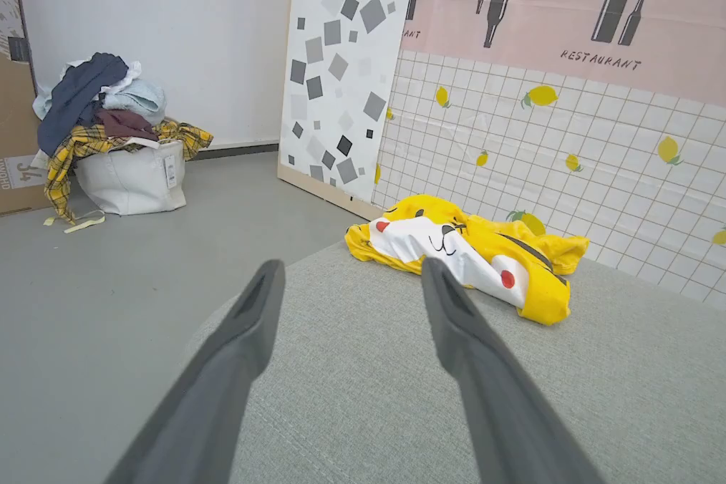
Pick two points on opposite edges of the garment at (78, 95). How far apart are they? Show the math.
Physical span ≈ 35.6 cm
Edge pixels: (38, 146), (112, 54)
Apparent span = √((112 - 38)² + (146 - 54)²) = 118 px
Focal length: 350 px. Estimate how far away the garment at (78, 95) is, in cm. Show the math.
Distance from the camera = focal length · physical span / apparent span = 350 · 35.6 / 118 = 105.6 cm
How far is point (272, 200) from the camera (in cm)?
148.1
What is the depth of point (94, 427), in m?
0.595
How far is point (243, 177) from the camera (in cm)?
168.1
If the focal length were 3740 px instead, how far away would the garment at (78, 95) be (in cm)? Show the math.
Distance from the camera = focal length · physical span / apparent span = 3740 · 35.6 / 118 = 1128.3 cm
